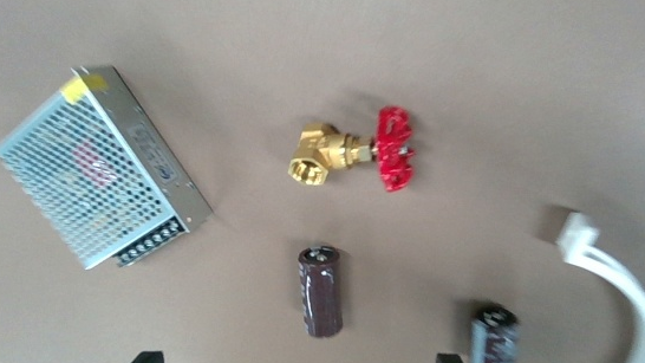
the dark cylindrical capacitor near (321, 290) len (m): 0.068
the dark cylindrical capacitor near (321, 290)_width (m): 0.028
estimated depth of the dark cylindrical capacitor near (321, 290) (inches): 12.8
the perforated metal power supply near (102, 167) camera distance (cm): 31.7
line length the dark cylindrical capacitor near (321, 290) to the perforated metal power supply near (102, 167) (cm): 17.6
